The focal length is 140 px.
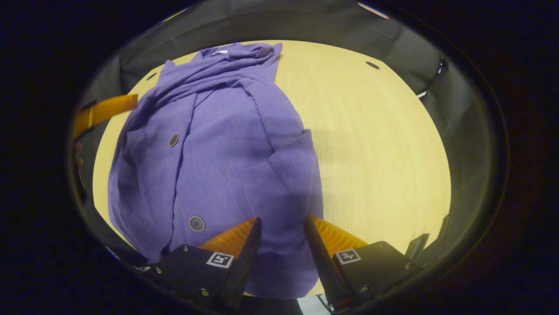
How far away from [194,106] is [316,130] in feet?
0.652

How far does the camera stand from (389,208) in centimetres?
13.0

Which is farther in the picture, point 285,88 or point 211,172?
point 285,88

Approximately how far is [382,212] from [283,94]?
8.68 inches

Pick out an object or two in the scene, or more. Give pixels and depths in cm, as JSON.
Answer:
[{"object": "garment", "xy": [218, 153], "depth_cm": 15.4}, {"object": "folded sleeve", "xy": [284, 144], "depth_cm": 14.5}]

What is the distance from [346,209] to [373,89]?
0.923 ft

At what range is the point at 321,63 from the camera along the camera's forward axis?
0.824 ft

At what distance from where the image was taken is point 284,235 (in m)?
0.124

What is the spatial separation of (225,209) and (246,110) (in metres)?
0.139

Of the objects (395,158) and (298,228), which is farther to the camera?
(395,158)

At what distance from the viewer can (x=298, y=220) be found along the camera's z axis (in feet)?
0.415

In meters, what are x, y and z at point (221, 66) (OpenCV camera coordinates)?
(-0.109, -0.199, 0.186)

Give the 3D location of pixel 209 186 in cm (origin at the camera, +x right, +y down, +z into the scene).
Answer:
(-8.0, 3.3, 14.2)

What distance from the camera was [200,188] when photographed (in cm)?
14.1

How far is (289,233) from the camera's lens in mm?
125

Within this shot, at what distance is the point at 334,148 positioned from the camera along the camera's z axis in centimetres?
16.1

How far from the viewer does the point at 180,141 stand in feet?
0.515

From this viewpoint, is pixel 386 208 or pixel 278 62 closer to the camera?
pixel 386 208
